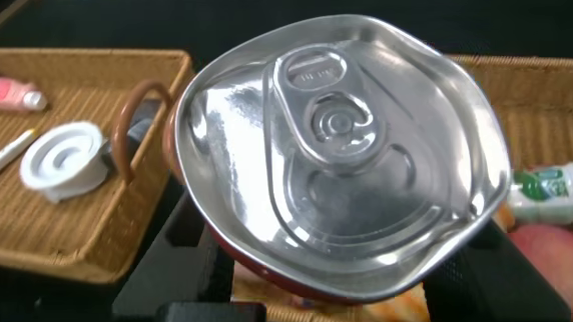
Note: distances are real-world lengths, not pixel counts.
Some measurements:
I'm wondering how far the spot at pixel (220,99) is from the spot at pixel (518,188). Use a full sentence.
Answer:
The vector from the spot at pixel (518,188) to the spot at pixel (220,99) has a length of 0.285 m.
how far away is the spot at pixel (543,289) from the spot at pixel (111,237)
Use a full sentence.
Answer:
A straight line from the spot at pixel (111,237) to the spot at pixel (543,289) would be 0.354 m long.
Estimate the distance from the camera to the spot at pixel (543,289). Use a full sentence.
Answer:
The spot at pixel (543,289) is at a depth of 0.077 m.
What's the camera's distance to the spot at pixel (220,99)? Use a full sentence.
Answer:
In this image, the depth of the spot at pixel (220,99) is roughly 0.103 m.
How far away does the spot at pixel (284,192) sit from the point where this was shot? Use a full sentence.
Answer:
Relative to the camera, the spot at pixel (284,192) sits at a depth of 0.087 m.
